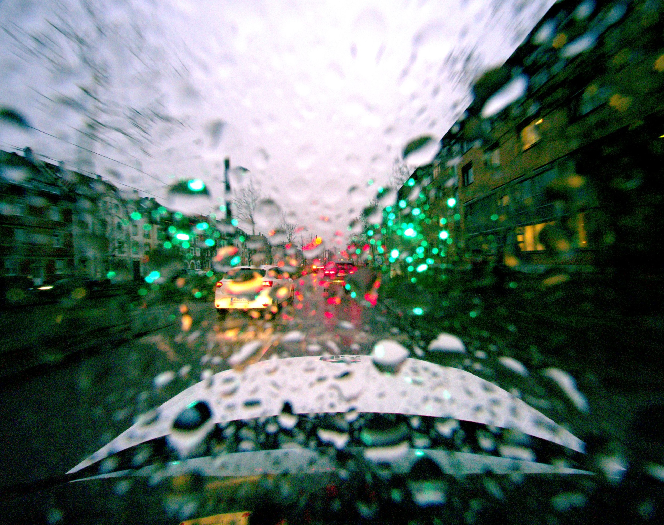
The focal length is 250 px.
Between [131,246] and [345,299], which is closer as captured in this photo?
[345,299]

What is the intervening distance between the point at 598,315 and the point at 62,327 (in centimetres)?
1066

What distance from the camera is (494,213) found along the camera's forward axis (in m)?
20.1

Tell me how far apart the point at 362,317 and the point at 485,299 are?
504cm

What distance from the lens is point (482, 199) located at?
21.6m

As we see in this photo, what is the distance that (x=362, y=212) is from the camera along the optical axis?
30.8 metres

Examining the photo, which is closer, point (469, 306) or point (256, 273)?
point (256, 273)

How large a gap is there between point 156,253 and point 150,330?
55446mm

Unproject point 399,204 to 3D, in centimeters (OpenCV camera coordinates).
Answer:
(427, -377, 1693)

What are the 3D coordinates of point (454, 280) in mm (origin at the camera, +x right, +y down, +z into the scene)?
(6774, 1079, 14339)

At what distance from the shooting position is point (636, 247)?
1309cm

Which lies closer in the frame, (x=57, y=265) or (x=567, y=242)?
(x=567, y=242)

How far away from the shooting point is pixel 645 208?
1319cm

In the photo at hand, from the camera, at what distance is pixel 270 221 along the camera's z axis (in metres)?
18.2

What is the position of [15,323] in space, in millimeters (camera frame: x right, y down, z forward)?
(-5033, 965, 3894)

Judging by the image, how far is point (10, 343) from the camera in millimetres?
3850

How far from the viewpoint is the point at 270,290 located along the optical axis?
271 inches

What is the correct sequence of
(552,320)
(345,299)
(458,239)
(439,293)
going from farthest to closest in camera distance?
(458,239), (345,299), (439,293), (552,320)

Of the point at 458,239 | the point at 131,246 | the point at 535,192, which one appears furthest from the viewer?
the point at 131,246

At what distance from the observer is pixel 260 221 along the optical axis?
17.9 meters

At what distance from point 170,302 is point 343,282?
25.3ft

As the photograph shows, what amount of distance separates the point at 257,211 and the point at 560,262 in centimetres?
1873

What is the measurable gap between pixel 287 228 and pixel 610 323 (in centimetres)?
2836
